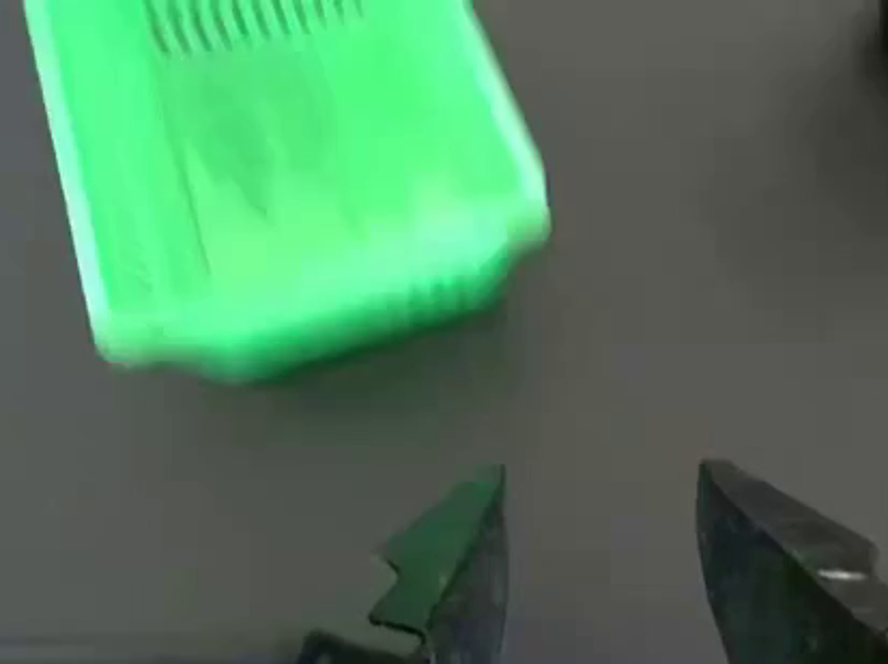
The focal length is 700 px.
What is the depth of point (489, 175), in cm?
20.6
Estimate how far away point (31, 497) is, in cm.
20.5
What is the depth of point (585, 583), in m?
0.205
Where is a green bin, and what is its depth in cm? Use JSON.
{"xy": [299, 164], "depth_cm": 24.1}
